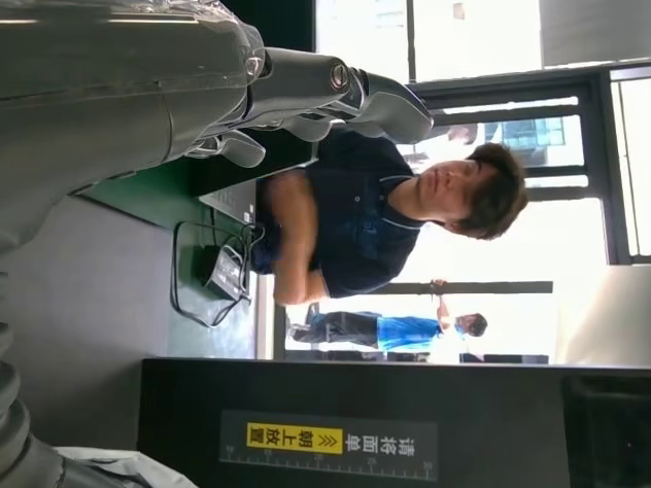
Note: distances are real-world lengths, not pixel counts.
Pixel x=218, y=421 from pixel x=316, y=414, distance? 0.103 m
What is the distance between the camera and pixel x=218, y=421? Looks like 0.445 m.
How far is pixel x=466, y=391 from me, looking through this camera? That's 0.401 m.
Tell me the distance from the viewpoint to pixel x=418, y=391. 0.409 m, roughly.
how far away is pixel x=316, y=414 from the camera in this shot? I'd say 0.425 m.
